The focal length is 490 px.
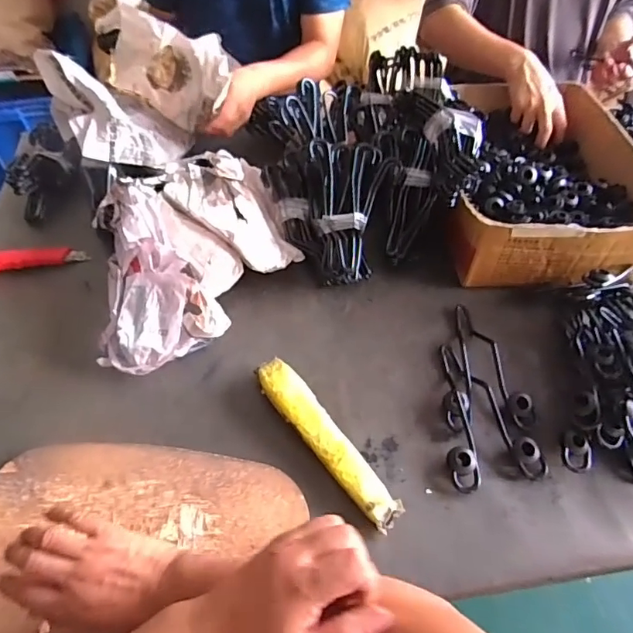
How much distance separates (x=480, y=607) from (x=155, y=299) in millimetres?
1153

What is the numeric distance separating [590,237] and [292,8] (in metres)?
0.73

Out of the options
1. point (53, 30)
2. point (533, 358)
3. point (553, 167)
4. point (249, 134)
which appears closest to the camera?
point (533, 358)

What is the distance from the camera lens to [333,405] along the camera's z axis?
0.64 m

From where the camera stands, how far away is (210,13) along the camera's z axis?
1019mm

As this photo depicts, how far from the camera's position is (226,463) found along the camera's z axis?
577 millimetres

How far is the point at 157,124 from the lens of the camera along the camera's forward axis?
908 millimetres

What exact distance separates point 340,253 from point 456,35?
0.60 metres

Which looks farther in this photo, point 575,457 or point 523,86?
point 523,86

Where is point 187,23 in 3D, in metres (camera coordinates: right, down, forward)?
(-0.279, -0.634, 1.052)

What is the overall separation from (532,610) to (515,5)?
1.42 metres

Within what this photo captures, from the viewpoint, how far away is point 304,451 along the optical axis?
595mm

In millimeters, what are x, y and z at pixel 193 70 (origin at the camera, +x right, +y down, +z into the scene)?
(-198, -396, 785)

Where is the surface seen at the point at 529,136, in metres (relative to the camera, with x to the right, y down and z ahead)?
(0.399, -0.337, 0.910)

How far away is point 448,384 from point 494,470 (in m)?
0.12

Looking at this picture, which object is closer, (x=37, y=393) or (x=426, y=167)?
(x=37, y=393)

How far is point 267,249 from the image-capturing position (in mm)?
729

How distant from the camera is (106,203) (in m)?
0.73

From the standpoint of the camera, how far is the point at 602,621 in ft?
3.91

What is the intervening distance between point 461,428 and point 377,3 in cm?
179.0

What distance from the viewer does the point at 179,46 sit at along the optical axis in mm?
764

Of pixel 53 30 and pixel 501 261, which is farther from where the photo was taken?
pixel 53 30

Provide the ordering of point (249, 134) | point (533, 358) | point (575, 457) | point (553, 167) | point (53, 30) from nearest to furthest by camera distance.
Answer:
point (575, 457)
point (533, 358)
point (553, 167)
point (249, 134)
point (53, 30)
